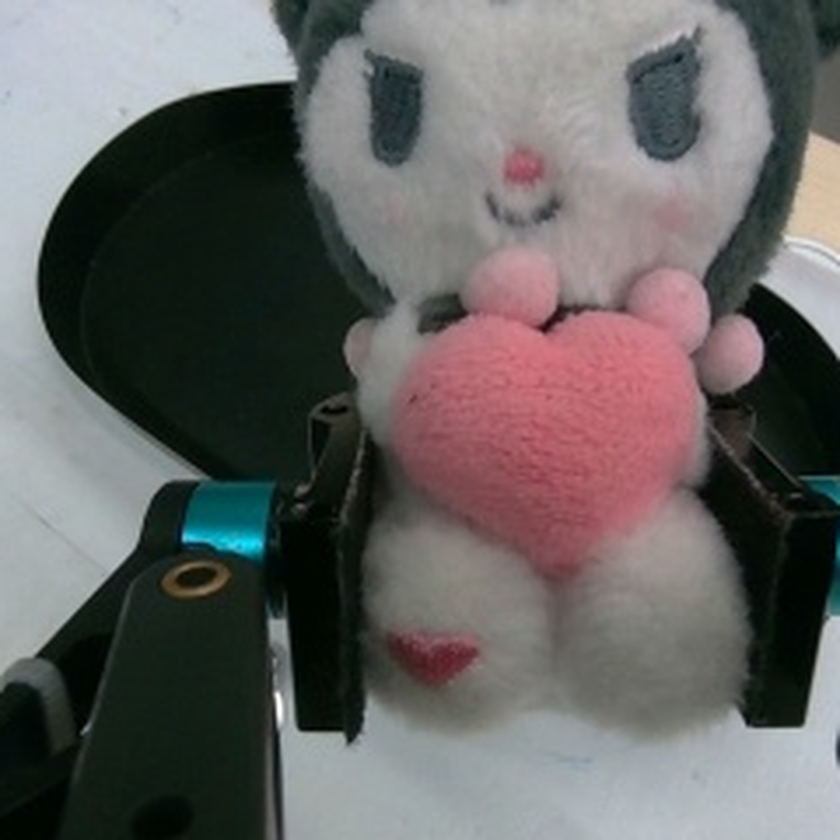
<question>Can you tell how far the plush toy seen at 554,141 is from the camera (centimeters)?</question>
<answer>7.7 centimeters</answer>
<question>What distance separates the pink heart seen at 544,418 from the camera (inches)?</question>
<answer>2.9 inches</answer>
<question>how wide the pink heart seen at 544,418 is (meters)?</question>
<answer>0.028 meters</answer>
